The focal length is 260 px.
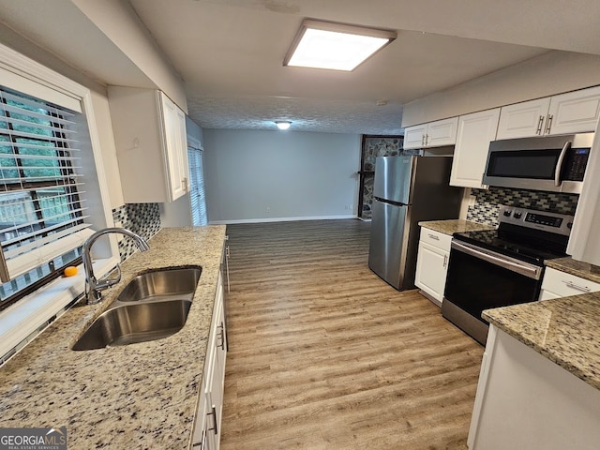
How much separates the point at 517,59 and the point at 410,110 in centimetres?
135

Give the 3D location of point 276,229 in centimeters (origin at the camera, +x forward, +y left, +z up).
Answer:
(595, 56, -10)

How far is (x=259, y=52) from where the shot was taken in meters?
1.78

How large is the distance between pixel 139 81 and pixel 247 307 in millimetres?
2184

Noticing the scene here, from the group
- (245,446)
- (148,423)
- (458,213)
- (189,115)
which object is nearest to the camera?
(148,423)

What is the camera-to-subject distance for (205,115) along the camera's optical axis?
4.23 metres

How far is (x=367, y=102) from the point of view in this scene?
10.7 feet

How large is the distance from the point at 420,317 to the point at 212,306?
2.23 meters

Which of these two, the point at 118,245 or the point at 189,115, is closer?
the point at 118,245

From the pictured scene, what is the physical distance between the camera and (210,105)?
11.4ft

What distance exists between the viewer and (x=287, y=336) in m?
2.32

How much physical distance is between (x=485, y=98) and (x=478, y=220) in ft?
4.01

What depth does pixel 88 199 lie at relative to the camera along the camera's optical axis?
4.58 ft

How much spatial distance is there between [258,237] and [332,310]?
9.60ft

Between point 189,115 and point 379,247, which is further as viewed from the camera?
point 189,115

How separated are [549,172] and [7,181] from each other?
2896 mm

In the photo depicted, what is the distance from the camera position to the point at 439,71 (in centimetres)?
212

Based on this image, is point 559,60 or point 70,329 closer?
point 70,329

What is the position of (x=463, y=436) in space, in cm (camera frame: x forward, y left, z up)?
(147, -94, -122)

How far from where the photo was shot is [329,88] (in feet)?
8.55

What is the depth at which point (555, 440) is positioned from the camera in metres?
0.92

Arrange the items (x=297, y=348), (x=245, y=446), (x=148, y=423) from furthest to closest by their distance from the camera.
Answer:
(x=297, y=348)
(x=245, y=446)
(x=148, y=423)

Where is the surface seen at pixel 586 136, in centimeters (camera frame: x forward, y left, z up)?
(160, -179, 55)
